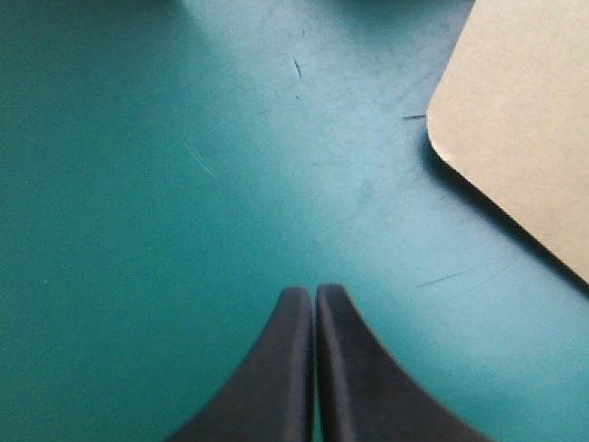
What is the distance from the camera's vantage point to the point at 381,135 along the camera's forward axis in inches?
8.22

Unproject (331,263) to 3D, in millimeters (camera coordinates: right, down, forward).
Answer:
(14, 16, 205)

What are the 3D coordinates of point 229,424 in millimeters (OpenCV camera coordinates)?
(-8, 25, 71)

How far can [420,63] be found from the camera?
0.210 metres

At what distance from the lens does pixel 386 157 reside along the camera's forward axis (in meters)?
0.207

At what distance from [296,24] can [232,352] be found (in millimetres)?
132

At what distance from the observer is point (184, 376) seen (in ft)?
0.682

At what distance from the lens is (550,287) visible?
19.3 cm

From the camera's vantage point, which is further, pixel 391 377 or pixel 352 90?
pixel 352 90

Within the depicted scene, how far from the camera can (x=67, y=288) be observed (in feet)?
0.721

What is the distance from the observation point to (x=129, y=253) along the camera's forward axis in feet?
0.714

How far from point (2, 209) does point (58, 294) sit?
0.142 ft

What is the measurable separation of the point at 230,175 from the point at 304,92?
0.146 ft

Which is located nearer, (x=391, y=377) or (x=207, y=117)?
(x=391, y=377)

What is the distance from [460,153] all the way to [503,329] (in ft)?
0.207

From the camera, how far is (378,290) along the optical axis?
0.660 feet

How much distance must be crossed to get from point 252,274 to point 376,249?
48mm

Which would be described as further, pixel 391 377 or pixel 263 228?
pixel 263 228

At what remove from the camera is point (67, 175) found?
226mm

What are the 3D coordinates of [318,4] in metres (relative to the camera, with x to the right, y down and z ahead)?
(0.010, -0.089, 0.220)

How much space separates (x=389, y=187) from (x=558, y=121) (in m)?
0.062
